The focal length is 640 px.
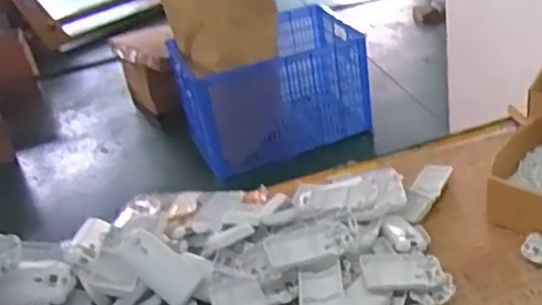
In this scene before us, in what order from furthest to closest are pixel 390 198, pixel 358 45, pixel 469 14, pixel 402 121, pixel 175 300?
pixel 402 121, pixel 358 45, pixel 469 14, pixel 390 198, pixel 175 300

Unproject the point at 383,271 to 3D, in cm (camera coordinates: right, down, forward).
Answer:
(12.4, 13.0, 69.5)

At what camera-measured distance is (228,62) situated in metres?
2.209

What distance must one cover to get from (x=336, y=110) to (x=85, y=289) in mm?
1623

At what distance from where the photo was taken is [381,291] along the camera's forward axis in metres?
0.683

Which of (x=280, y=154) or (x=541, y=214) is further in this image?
(x=280, y=154)

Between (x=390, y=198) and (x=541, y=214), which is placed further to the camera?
(x=390, y=198)

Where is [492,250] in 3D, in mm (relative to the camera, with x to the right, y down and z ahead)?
(268, 119, 749)

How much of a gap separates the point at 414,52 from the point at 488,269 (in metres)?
2.214

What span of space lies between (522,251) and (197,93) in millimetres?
1451

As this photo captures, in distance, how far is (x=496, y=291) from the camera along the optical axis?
2.289 feet

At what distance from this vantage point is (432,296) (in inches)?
27.02

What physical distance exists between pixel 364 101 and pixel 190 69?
0.590m

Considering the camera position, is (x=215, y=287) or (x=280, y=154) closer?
(x=215, y=287)

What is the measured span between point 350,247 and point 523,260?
20.9 centimetres

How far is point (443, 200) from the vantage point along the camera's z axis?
2.783ft

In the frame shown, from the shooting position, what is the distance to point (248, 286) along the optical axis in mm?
700

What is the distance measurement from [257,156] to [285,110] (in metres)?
0.185

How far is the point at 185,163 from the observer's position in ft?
8.404

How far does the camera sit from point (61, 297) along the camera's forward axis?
696 mm

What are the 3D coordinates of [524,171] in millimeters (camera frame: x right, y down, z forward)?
(343, 26, 832)

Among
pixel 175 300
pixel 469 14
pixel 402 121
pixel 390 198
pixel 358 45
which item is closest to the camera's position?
pixel 175 300

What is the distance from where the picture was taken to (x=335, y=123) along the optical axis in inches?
88.91
